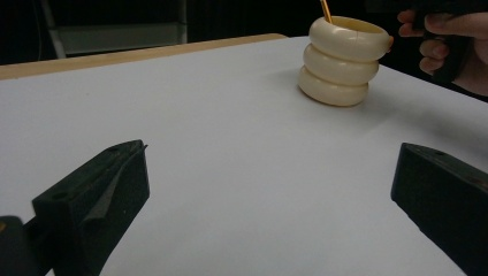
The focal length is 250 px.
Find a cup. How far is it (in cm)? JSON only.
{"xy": [347, 48], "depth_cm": 29.2}
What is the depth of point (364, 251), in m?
0.176
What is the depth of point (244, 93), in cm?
34.2
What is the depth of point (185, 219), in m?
0.177
